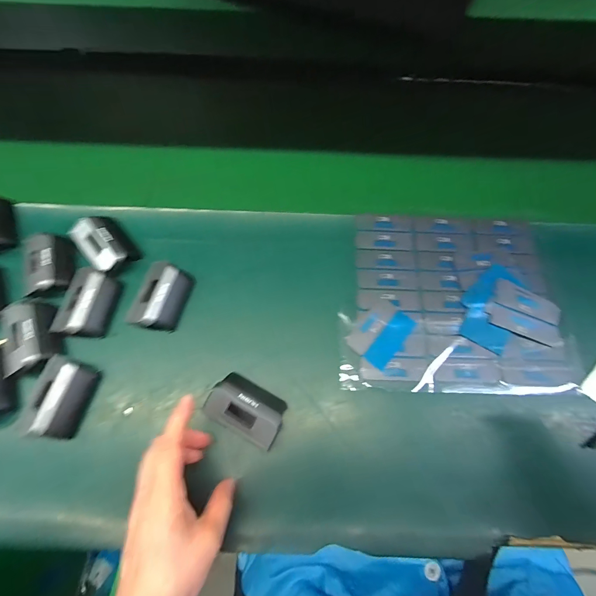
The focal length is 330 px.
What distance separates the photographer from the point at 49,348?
13.49 inches

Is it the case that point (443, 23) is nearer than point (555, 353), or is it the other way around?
point (555, 353)

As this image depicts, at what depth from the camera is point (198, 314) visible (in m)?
0.375

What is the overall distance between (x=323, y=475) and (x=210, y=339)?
179 mm

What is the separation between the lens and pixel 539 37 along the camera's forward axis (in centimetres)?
74.7

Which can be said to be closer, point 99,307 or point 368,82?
point 99,307

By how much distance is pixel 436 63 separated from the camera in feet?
2.332

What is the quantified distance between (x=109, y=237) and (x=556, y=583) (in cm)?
67.1

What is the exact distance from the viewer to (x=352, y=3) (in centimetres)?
59.9

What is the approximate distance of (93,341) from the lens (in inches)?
14.12

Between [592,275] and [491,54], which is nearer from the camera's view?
[592,275]

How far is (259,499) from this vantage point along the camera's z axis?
304 millimetres

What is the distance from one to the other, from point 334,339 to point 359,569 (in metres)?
0.293

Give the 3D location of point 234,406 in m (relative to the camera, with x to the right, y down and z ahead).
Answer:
(-0.059, 0.102, 0.311)

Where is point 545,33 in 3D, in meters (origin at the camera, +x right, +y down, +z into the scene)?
(0.550, -0.588, 0.738)

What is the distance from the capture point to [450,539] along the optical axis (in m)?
0.294

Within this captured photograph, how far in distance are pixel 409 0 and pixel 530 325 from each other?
58.0 centimetres

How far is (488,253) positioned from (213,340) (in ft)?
1.130

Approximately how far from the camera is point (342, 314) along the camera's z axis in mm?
372

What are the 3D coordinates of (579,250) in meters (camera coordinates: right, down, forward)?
(0.343, -0.058, 0.404)

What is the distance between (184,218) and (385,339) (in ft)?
0.922

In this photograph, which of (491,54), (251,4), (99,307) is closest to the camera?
(99,307)

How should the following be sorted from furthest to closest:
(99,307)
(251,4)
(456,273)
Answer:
(251,4)
(456,273)
(99,307)
